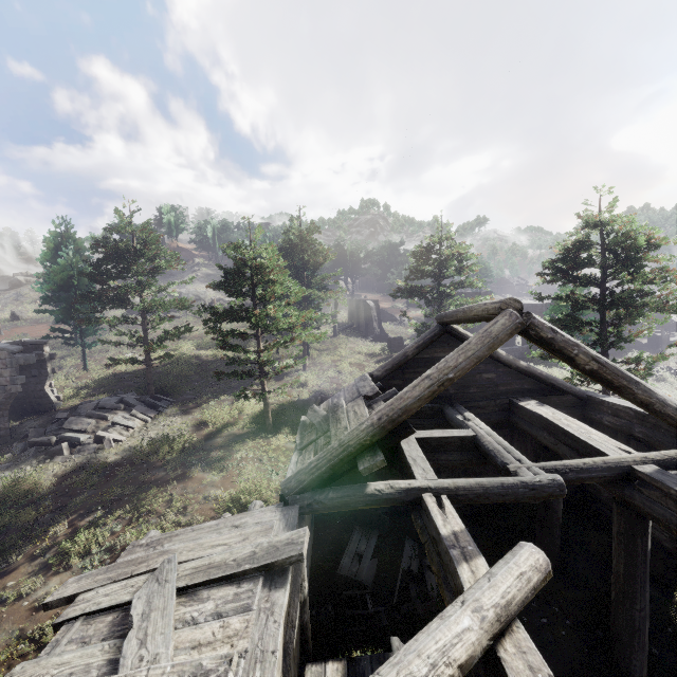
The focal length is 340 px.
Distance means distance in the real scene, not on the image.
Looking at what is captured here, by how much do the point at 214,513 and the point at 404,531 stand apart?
616 centimetres

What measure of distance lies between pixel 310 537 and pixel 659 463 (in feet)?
26.2

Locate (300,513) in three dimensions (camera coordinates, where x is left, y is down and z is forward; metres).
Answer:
(0.65, 3.03, 5.85)

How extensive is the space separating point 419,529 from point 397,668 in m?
3.13

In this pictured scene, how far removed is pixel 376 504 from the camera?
5898mm

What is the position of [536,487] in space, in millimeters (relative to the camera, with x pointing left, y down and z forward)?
(-3463, 2595, 5910)

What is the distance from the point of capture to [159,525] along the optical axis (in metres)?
10.8

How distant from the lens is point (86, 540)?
10.5 m

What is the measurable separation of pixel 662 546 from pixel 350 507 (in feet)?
28.9

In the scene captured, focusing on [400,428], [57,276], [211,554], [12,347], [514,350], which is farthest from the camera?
[514,350]

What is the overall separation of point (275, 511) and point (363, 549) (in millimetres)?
5464

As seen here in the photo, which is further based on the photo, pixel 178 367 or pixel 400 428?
pixel 178 367

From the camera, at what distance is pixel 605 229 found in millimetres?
15023

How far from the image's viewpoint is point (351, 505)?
5.87 m

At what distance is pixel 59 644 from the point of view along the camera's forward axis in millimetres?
3934

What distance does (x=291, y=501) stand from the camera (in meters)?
5.83

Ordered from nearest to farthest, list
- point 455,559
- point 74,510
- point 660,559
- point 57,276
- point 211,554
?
point 455,559
point 211,554
point 660,559
point 74,510
point 57,276

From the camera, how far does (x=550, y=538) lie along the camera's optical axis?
9.08 meters

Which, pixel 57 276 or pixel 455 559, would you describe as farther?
pixel 57 276

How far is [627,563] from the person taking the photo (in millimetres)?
6559

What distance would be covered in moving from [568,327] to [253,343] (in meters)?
26.3

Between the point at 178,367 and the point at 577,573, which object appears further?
the point at 178,367

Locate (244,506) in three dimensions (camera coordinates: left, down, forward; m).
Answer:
(3.23, 5.79, 11.69)
